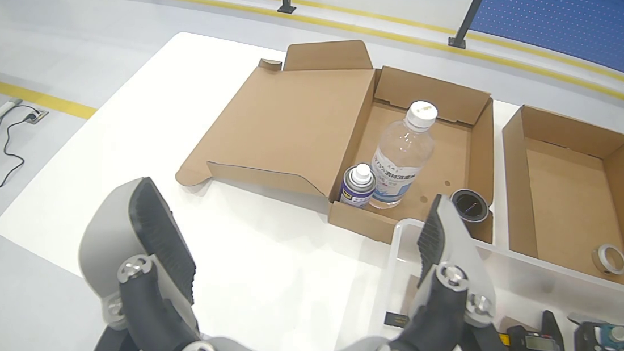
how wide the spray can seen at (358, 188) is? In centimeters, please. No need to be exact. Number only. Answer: 4
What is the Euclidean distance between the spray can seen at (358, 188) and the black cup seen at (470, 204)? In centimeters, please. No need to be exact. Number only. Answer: 16
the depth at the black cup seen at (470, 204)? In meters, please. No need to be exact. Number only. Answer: 0.37
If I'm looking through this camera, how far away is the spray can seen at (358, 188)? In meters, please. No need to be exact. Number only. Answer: 0.34
